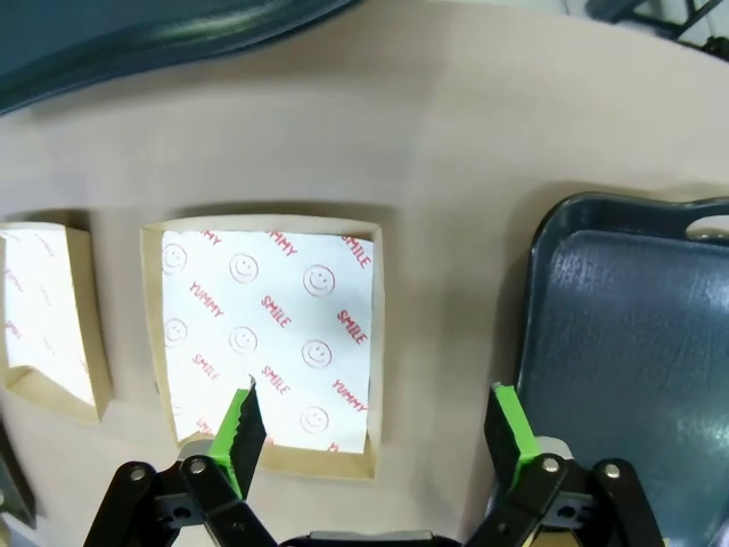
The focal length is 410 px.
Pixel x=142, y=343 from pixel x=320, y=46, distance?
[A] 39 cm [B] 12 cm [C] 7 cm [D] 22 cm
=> D
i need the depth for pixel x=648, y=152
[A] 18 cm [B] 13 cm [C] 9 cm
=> A
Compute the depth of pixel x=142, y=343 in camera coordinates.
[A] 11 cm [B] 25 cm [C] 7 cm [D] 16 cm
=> B
